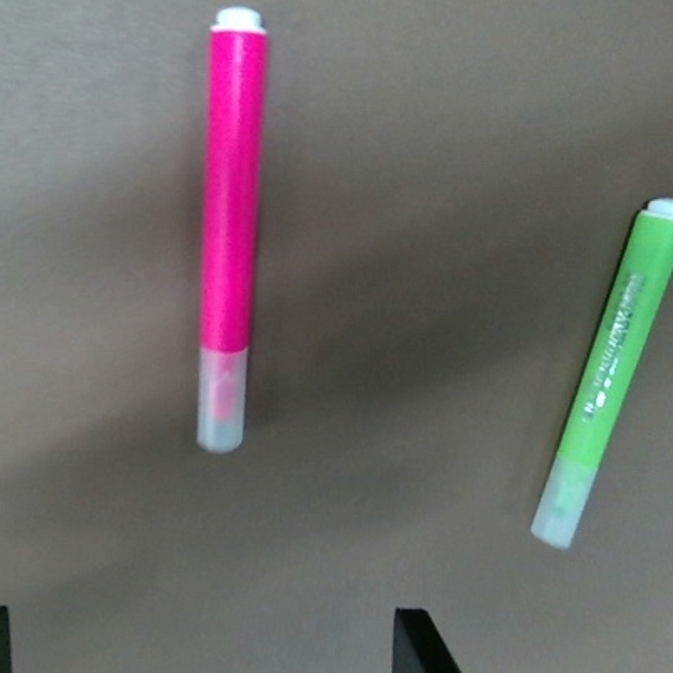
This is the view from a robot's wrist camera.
Query: Measure the gap from the fingertips to the pink marker at (236, 35).
Result: roughly 15.3 cm
